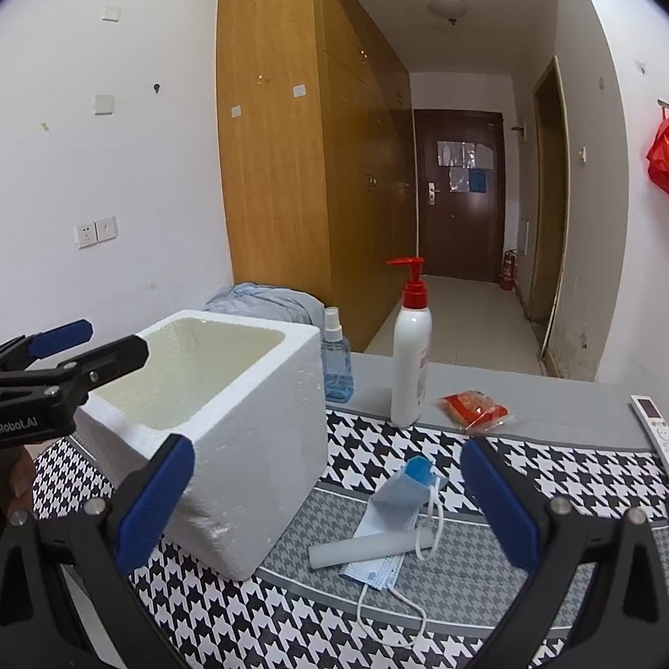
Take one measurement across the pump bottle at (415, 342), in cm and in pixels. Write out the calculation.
Actual span ≈ 4.1 cm
Endpoints: (393, 342), (430, 342)
Span in the image = 430 - 393 = 37 px
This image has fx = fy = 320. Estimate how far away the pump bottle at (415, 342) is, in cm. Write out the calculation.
Depth = focal length · actual span / span in the image = 320 · 4.1 / 37 = 35.5 cm
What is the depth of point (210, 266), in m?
1.53
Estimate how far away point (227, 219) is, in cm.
156.2
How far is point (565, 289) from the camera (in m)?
1.51
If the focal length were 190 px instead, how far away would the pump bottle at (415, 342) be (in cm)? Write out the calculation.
Depth = focal length · actual span / span in the image = 190 · 4.1 / 37 = 21.1 cm
